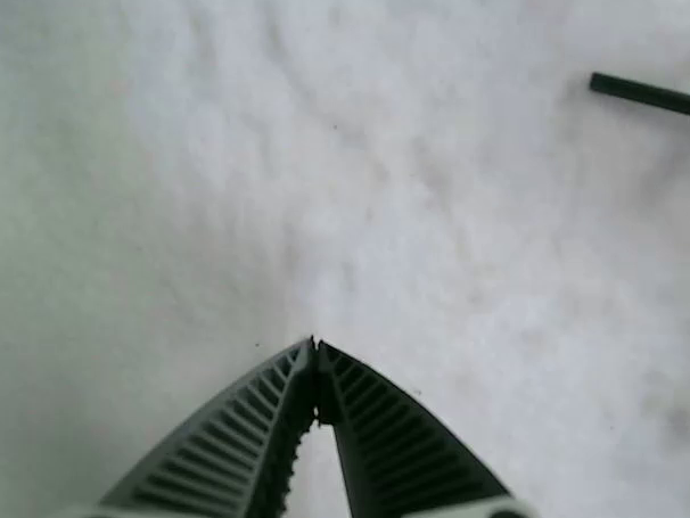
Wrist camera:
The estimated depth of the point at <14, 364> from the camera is 16.0 cm.
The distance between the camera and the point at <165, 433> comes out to 15.7 cm.
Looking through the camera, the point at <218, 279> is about 14.7 cm away.
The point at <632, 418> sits 13.8 cm from the camera.
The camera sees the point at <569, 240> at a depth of 13.3 cm.
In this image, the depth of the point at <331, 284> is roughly 14.3 cm.
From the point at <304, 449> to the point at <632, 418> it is 9.1 cm.
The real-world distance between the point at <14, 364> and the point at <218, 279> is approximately 7.3 cm.
